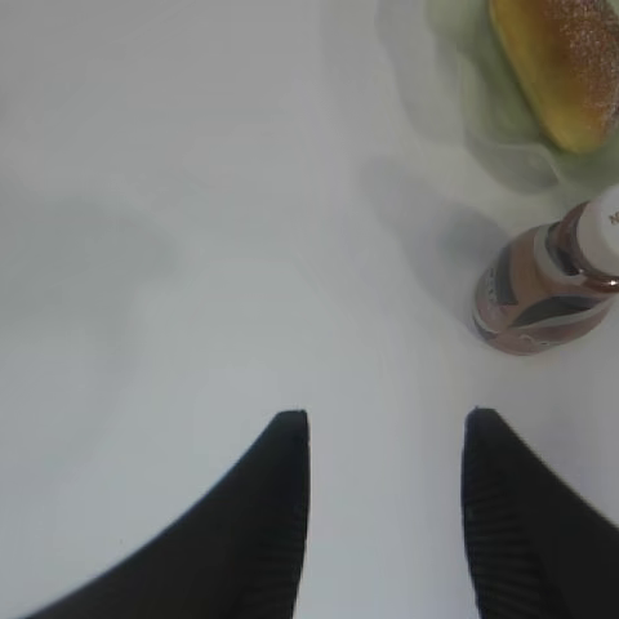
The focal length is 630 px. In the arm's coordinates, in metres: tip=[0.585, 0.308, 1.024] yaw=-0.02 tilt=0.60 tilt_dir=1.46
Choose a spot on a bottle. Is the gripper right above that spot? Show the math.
Bottle: at (552, 284)
Spot straight below the gripper: (352, 442)
Error right in the image ≈ 0.079 m
Error up in the image ≈ 0.067 m
Image right, in the arm's axes = (cos(yaw), sin(yaw)) = (cos(-0.02), sin(-0.02)) = (1.000, -0.020)
Image up, in the arm's axes = (-sin(yaw), cos(yaw)) = (0.020, 1.000)
Move = error right · image right + error up · image up = 0.079 · (1.000, -0.020) + 0.067 · (0.020, 1.000) = (0.080, 0.065) m
Target = tip + move = (0.585, 0.308) + (0.080, 0.065) = (0.665, 0.373) m
Distance to move = √(0.080² + 0.065²) = 0.103 m
Lined up (within 0.02 m)? 0.103 ≥ 0.02, so no
